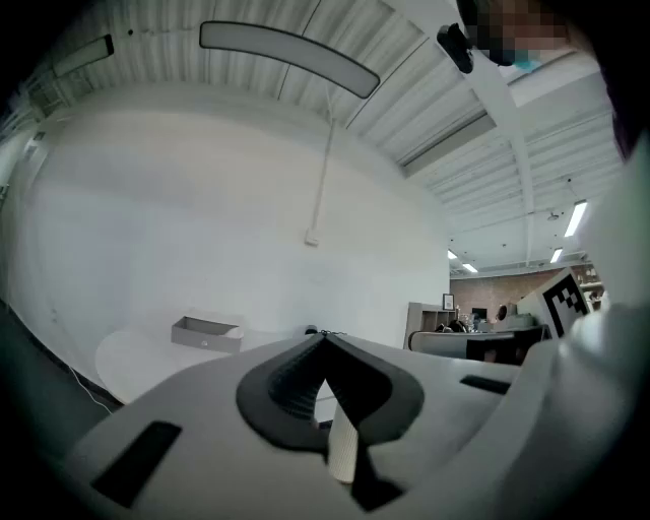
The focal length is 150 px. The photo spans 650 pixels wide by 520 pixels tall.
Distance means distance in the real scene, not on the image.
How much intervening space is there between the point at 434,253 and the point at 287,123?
6.556 ft

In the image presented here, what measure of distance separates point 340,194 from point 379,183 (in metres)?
0.510

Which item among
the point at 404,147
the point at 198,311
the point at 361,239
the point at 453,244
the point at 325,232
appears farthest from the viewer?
the point at 453,244

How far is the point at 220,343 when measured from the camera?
0.454 m

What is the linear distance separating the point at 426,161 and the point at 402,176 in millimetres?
329

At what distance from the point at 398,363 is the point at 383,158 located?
188.1cm

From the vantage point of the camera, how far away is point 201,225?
68.0cm

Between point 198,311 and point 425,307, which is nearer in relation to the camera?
point 198,311

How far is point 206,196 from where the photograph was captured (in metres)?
0.702

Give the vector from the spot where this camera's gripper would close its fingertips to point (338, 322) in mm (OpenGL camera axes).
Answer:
(80, -350, -837)

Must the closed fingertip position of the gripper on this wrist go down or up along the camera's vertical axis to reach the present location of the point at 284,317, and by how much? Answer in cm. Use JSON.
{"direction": "down", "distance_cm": 26.8}

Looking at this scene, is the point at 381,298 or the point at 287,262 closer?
the point at 287,262

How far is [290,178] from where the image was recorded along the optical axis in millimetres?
937

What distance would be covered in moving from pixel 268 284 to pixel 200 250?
1.339ft

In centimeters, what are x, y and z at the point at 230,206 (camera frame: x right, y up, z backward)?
(-53.3, 30.0, -75.6)

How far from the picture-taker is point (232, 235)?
2.453ft

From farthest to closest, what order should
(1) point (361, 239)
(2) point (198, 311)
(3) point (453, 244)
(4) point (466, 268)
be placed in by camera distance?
1. (4) point (466, 268)
2. (3) point (453, 244)
3. (1) point (361, 239)
4. (2) point (198, 311)

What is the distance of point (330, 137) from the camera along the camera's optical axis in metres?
1.148

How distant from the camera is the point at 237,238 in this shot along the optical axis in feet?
2.489

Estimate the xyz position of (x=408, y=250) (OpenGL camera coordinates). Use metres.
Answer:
(0.803, 0.094, -1.365)

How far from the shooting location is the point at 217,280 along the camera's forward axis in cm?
69.1

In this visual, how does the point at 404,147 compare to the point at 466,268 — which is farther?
the point at 466,268

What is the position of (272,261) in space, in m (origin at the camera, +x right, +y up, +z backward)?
(-0.291, -0.008, -0.827)

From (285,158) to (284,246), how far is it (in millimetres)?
630

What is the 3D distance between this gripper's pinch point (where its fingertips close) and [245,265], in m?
0.782

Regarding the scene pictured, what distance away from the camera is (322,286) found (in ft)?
3.062

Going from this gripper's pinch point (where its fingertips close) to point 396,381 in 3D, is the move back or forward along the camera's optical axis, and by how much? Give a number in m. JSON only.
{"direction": "back", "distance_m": 0.059}
